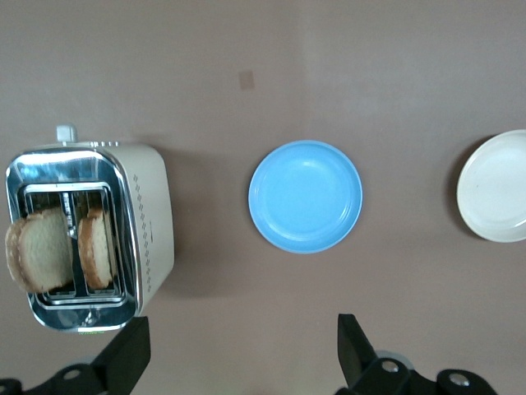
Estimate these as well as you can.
Given the slice located at (39, 250) and the blue plate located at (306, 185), the closer one to the gripper is the slice.
The camera is separated from the toaster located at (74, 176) by 38 centimetres.
The TCP, moving up or down in the tool frame to center on the toaster, needs to go 7 centimetres up.
The horizontal offset in the image from the tool tip to the toaster is 22 centimetres left.
